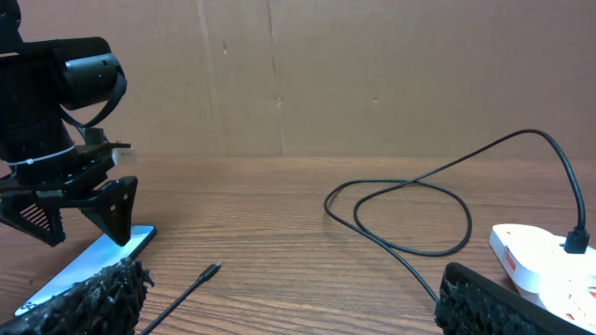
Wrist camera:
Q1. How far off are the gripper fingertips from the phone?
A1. 392 millimetres.

